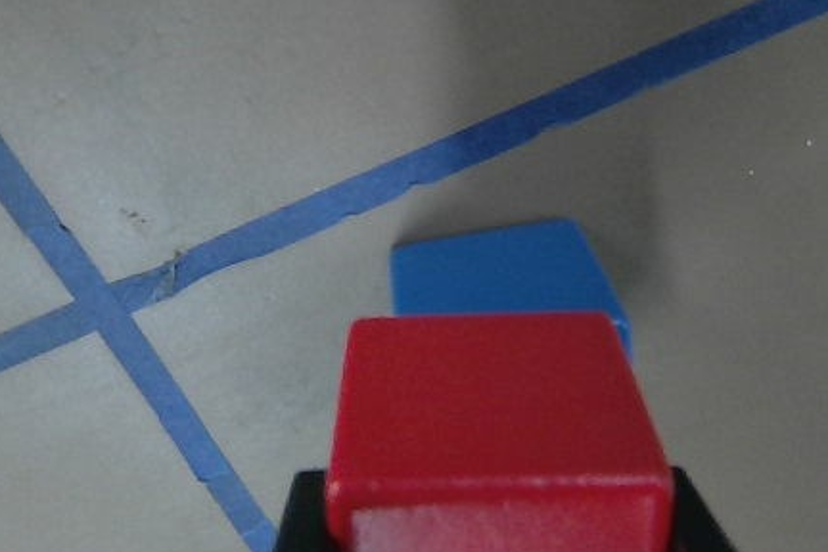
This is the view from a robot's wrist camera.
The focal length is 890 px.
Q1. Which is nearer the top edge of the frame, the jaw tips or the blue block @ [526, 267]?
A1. The blue block @ [526, 267]

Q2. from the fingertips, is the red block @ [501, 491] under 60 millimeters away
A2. Yes

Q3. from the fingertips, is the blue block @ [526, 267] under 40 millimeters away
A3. No

